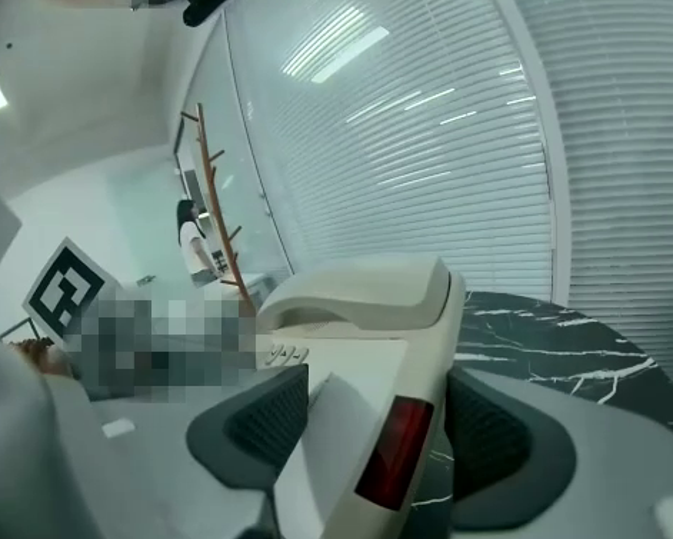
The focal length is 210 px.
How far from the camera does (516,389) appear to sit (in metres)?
0.047

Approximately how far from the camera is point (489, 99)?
30.5cm

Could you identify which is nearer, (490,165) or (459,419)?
(459,419)

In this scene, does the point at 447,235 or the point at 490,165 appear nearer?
the point at 490,165

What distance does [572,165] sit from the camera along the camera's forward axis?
0.732 feet

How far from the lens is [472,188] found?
0.412 m

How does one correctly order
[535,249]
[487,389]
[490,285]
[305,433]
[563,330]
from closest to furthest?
[487,389] → [305,433] → [563,330] → [535,249] → [490,285]

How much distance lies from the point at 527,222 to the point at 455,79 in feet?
1.191

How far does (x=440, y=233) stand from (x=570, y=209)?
31.0 centimetres

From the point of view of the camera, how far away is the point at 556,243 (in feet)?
0.961

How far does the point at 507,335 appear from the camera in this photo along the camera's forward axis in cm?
32.0

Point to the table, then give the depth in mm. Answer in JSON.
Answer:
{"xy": [569, 333], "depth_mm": 241}

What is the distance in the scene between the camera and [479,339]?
13.81 inches

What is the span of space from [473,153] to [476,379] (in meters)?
0.503

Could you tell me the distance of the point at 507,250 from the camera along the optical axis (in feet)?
1.309

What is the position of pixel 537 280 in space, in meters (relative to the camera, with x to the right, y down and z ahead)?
(0.453, 0.028, 0.359)

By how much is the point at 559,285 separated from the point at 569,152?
0.273 metres

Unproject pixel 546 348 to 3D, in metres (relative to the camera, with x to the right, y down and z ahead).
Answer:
(0.353, 0.141, 0.251)

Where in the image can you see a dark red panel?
(389, 449)
